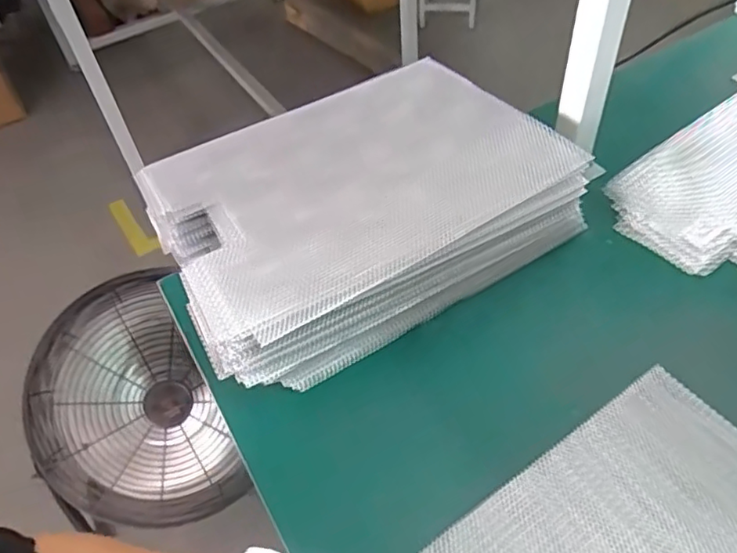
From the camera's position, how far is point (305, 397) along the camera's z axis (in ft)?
1.666

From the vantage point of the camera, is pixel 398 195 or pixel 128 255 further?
pixel 128 255

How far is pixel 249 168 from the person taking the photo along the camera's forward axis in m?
0.561

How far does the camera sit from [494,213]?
19.42 inches

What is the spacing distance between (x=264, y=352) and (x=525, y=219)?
9.57 inches

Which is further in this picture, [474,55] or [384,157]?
[474,55]

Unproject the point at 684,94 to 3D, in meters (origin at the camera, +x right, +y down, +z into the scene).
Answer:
(0.380, -0.219, 0.717)

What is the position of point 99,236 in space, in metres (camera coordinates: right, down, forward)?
(-0.812, -0.120, 1.805)

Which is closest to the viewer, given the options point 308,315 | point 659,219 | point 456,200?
point 308,315

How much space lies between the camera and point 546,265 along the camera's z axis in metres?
0.571

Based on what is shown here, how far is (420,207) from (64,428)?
78.1 cm

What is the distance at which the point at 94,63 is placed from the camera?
7.241 feet

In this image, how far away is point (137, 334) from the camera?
1.027 meters

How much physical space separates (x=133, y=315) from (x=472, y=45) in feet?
5.772

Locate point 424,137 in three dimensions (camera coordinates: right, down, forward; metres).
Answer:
(0.053, -0.131, 0.561)

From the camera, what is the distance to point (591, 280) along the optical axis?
0.559 metres

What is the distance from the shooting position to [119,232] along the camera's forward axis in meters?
1.801

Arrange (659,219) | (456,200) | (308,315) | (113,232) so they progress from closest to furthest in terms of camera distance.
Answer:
(308,315) < (456,200) < (659,219) < (113,232)

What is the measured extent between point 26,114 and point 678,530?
7.713 ft

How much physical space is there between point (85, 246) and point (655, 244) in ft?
5.532

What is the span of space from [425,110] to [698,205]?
274 mm

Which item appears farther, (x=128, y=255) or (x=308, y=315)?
(x=128, y=255)

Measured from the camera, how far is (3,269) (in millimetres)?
1835
